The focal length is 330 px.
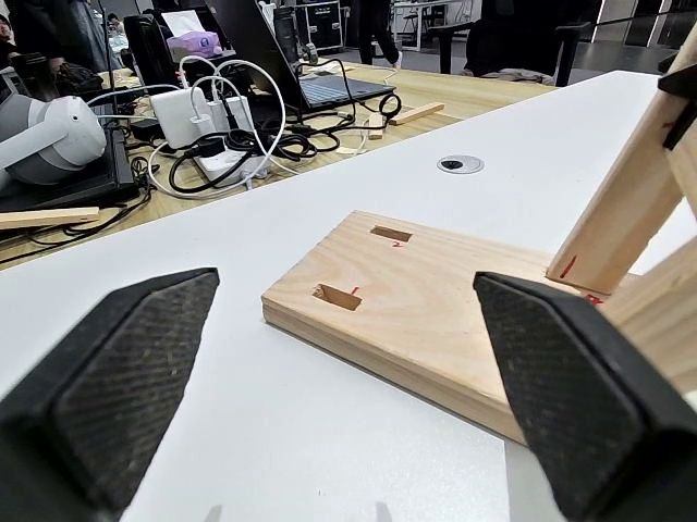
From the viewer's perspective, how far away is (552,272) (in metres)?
0.228

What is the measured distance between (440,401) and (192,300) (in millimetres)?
153

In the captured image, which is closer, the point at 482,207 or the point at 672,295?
the point at 672,295

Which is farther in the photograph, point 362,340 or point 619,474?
point 362,340

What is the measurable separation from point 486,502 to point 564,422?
0.407 ft

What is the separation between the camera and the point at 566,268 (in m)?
0.225

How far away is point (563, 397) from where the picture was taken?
0.198ft

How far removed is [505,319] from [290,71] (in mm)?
736

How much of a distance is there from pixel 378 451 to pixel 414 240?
0.156 m

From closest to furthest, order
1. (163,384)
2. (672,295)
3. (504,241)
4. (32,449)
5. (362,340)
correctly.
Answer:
(32,449)
(163,384)
(672,295)
(362,340)
(504,241)

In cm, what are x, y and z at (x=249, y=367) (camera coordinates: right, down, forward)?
(-6.5, 6.3, 21.8)

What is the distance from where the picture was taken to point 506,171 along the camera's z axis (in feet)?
1.348

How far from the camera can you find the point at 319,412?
7.53 inches

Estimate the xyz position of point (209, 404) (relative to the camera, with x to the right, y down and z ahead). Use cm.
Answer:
(-8.4, 8.1, 20.1)

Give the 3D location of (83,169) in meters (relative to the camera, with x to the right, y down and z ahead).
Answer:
(-0.372, -0.144, 0.464)

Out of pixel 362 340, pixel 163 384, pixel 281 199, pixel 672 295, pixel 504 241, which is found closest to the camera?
pixel 163 384

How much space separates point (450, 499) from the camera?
6.08 inches

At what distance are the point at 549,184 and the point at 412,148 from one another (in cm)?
19.5

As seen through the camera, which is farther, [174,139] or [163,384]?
[174,139]

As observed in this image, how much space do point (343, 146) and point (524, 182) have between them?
0.291 m

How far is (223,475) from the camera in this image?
0.557ft

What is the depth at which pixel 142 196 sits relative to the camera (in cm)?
45.2

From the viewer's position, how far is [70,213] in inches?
15.48
